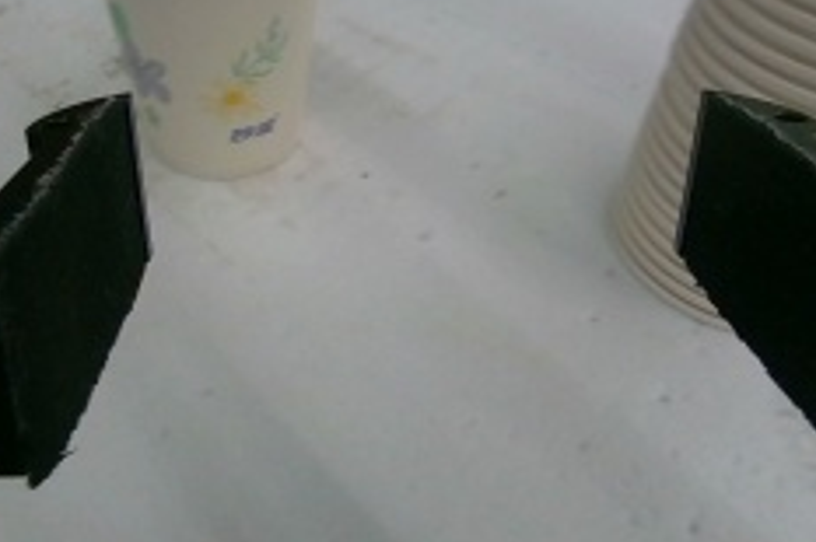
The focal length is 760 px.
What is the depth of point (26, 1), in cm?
32.0
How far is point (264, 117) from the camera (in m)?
0.23
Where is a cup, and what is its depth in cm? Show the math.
Pixel: (211, 8)
Endpoints: (113, 17), (313, 17)
Apparent span = 313 − 113 = 200 px
Actual span ≈ 5.6 cm
Depth = focal length × actual span / apparent span = 760 × 5.6 / 200 = 21.3 cm
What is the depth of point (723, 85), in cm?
18.1
